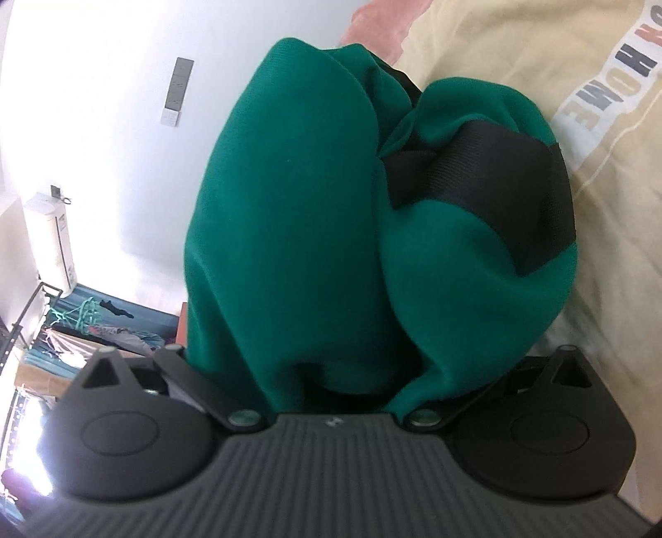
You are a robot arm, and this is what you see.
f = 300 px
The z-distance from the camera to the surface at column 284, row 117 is 6.3 centimetres.
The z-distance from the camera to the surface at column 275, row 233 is 6.4 centimetres.
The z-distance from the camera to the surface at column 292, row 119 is 6.3 centimetres.
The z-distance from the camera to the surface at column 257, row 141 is 6.3 centimetres.
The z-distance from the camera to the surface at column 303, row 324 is 6.6 centimetres.
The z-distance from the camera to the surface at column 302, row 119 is 6.3 centimetres.
